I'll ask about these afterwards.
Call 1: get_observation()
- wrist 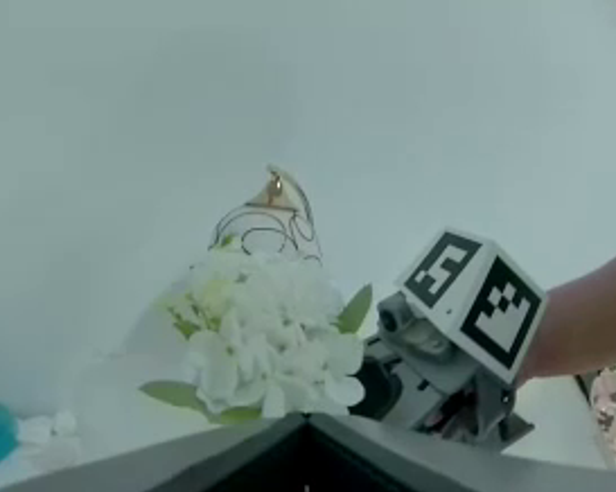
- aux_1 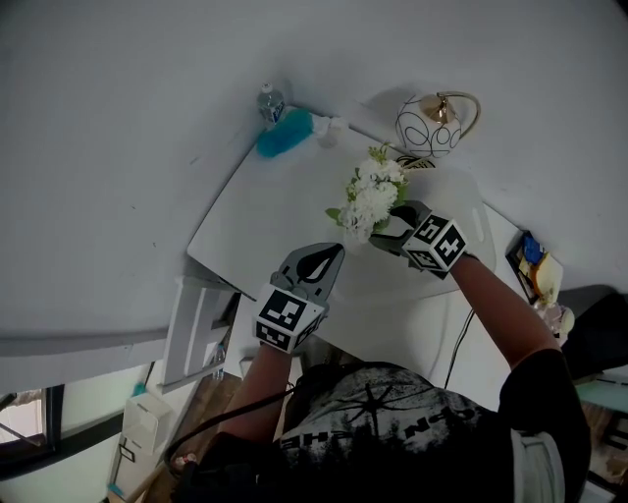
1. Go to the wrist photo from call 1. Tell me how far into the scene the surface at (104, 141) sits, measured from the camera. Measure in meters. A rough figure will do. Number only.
0.43
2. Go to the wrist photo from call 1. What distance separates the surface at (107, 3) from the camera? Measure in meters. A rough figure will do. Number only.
0.38
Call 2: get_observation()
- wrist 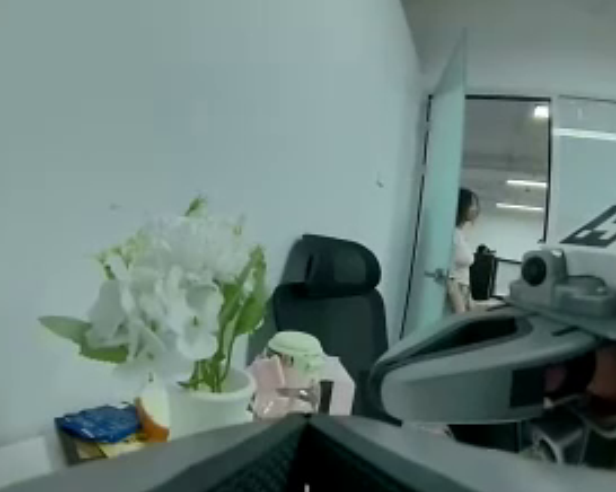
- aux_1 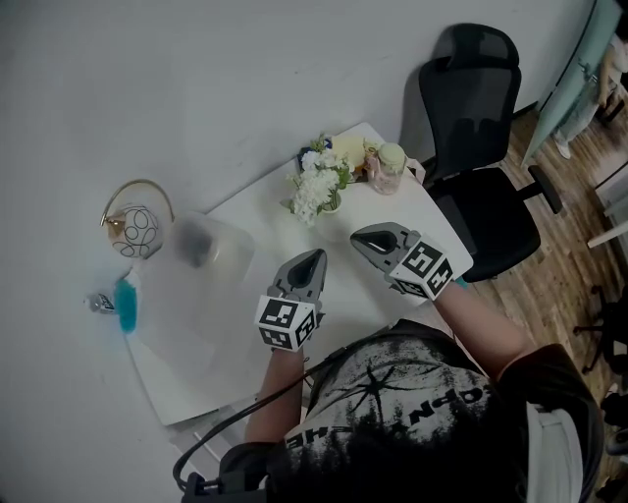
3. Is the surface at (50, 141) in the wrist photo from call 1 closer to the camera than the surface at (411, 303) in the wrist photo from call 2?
Yes.
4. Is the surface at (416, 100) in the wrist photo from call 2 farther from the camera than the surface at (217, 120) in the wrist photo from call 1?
Yes.
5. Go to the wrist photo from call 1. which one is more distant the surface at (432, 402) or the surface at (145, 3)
surface at (145, 3)
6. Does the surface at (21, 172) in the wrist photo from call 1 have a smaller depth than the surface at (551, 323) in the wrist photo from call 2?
No.
